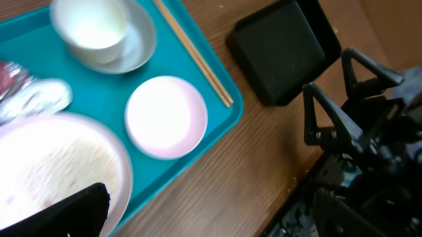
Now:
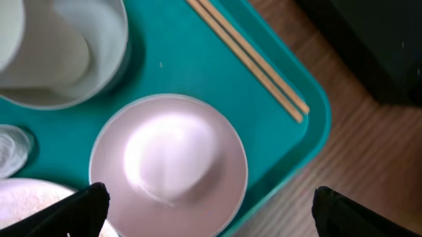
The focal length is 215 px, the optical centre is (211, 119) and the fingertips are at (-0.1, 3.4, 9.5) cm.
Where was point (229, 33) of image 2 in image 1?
[197, 56]
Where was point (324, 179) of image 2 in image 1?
[238, 141]
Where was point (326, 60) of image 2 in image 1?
[241, 80]
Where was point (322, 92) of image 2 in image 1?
[239, 94]
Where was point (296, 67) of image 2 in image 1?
[228, 79]
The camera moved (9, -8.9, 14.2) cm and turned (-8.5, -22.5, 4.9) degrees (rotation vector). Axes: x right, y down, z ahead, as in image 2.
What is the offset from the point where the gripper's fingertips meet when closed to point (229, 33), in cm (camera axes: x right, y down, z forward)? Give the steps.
Same point in image 1: (197, 56)
Lens distortion: small
With the camera's turn undone = (197, 56) rotated by (8.5, 22.5, -4.9) degrees = (278, 13)
Parallax in x = 278 - 229 = 49 px
Pixels from centre = 278 - 211 = 67 px
Depth = (focal length * move right - pixels from centre * move ahead) / parallax = (215 * 9 - 67 * 14.2) / 49 = (1935 - 951.4) / 49 = 983.6 / 49 = 20.1 cm
Right of the camera = (x - centre x) * depth / focal length = (229 - 211) * 20.1 / 215 = 1.7 cm
Down from the camera = (y - centre y) * depth / focal length = (33 - 119) * 20.1 / 215 = -8.0 cm
Offset = (right, down, depth) - fingertips = (1.7, -8.0, 20.1) - (-0.1, 3.4, 9.5) = (1.8, -11.4, 10.6) cm
Is that point where the fingertips would close? no
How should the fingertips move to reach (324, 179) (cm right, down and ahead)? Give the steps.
Same point in image 1: (238, 141)
Lens distortion: small
With the camera's turn undone = (238, 141) rotated by (8.5, 22.5, -4.9) degrees = (334, 103)
Parallax in y = 103 - 179 = -76 px
Pixels from centre = 103 - 119 = -16 px
Depth = (focal length * move down - pixels from centre * move ahead) / parallax = (215 * (-8.9) - (-16) * 14.2) / (-76) = (-1913.5 - (-227.2)) / (-76) = -1686.3 / (-76) = 22.2 cm
Right of the camera ~ 11.8 cm
Down from the camera ~ 6.3 cm
Offset = (right, down, depth) - fingertips = (11.8, 6.3, 22.2) - (-0.1, 3.4, 9.5) = (11.9, 2.9, 12.7) cm
Is that point where the fingertips would close? no
